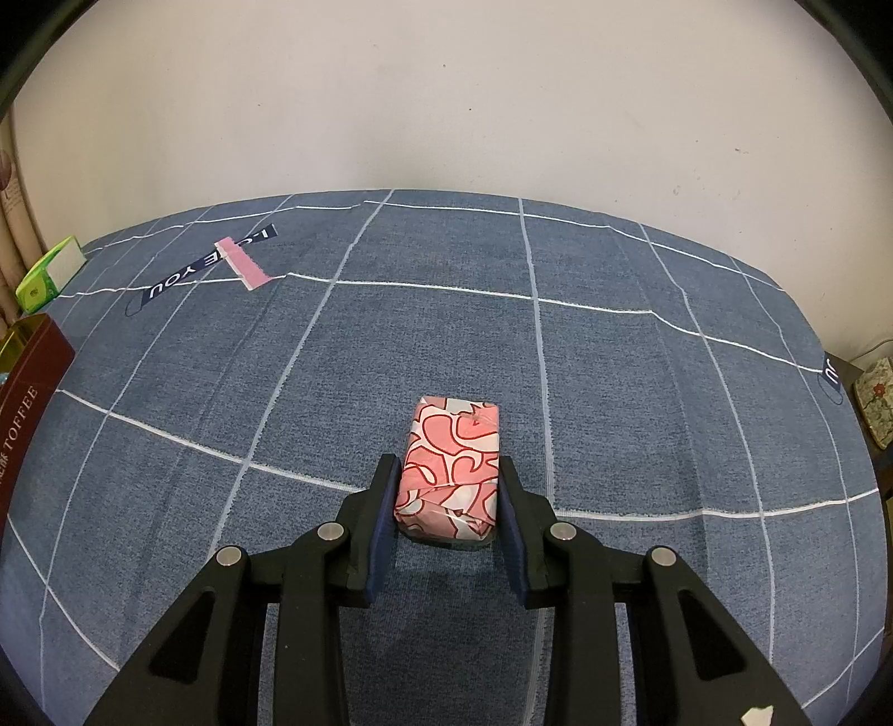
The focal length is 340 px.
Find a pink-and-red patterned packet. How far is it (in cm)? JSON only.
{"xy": [451, 467], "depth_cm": 10.6}
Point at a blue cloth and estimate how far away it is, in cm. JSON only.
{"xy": [649, 371], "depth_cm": 16.4}
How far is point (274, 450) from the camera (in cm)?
13.2
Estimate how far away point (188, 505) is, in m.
0.112
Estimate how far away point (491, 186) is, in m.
0.298
